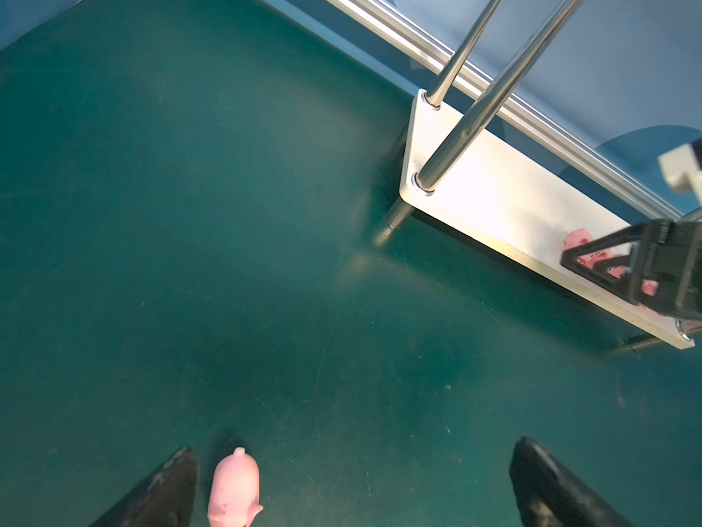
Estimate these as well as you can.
<question>What is the metal post at pixel (500, 90)'s position relative to the fingertips, in the tool frame in cm? Return JSON. Positive means right and down and forward.</question>
<answer>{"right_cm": 11.8, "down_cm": -9.8, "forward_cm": 21.6}</answer>
<question>How far forward of the tool tip is the pink pig at pixel (233, 506), along the tool axis in cm? Return JSON.</question>
<answer>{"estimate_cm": 5.2}</answer>
<question>From the jaws, how far left or right is the pink pig at pixel (233, 506) in cm? Return JSON. Use signs: + is right.</question>
<answer>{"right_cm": -7.3}</answer>
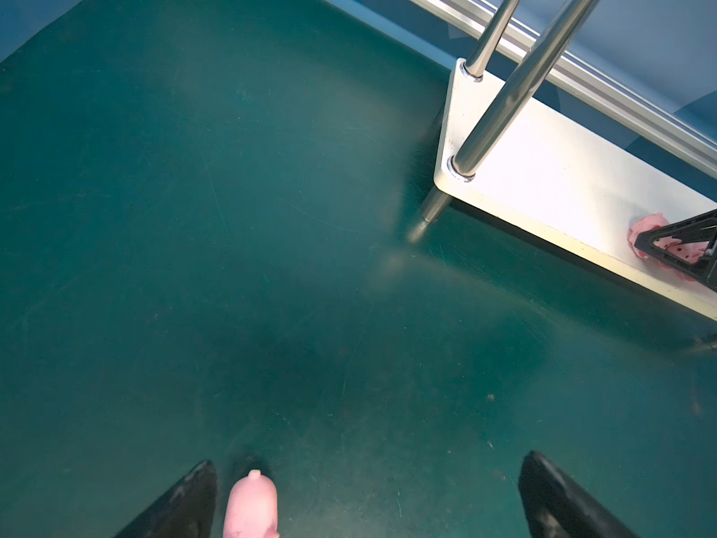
<question>What is the pink pig at pixel (252, 505)'s position relative to the fingertips, in the tool frame in cm? Return JSON. Count right and down and forward as positive.</question>
<answer>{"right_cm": -6.7, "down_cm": 9.8, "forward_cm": 4.7}</answer>
<question>How far forward of the tool tip is the metal post at pixel (530, 73), along the tool axis in cm? Return JSON.</question>
<answer>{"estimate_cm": 18.0}</answer>
<question>From the jaws, how far left or right is the metal post at pixel (530, 73) in cm? Return JSON. Count right as positive.</question>
<answer>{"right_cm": 11.2}</answer>
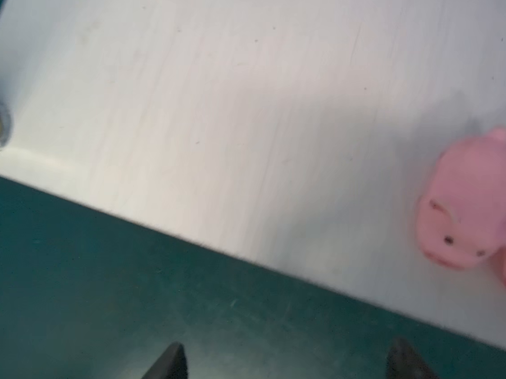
<question>What is the pink pig at pixel (471, 199)'s position relative to the fingertips, in the tool frame in cm? Return JSON. Use signs: + is right and down and forward.</question>
<answer>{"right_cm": 6.9, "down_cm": -3.6, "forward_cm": 3.2}</answer>
